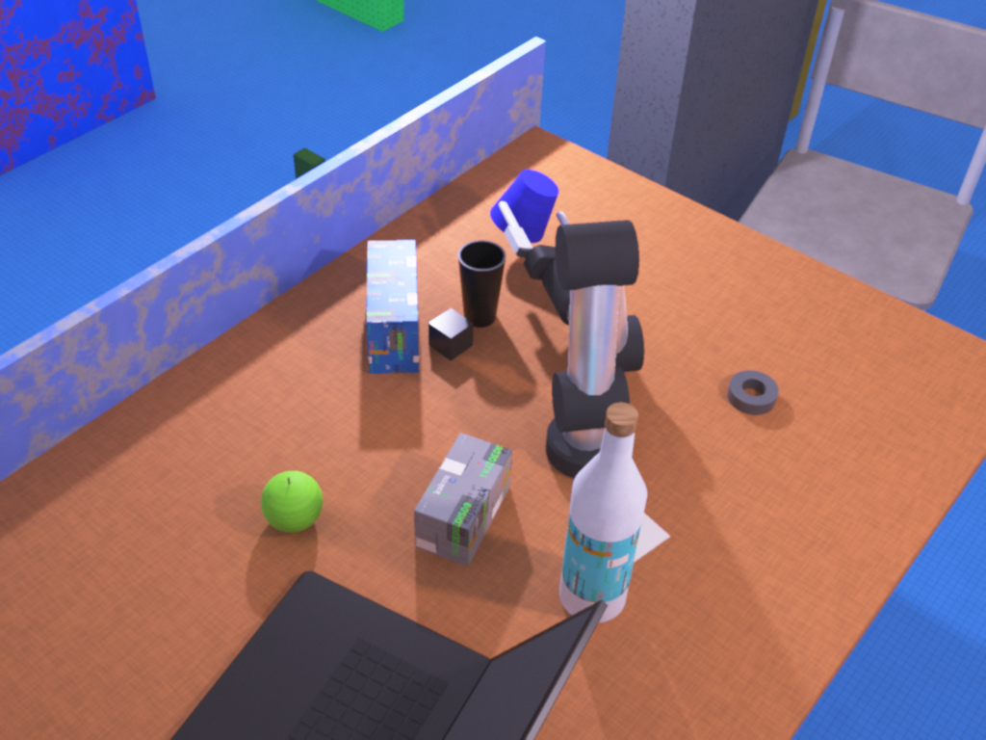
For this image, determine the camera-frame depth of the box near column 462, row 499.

129 centimeters

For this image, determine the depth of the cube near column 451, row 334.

152 centimeters

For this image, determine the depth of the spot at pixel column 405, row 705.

117 centimeters

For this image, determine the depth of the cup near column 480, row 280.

153 centimeters

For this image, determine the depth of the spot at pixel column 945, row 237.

247 centimeters

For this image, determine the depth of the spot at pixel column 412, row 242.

158 centimeters

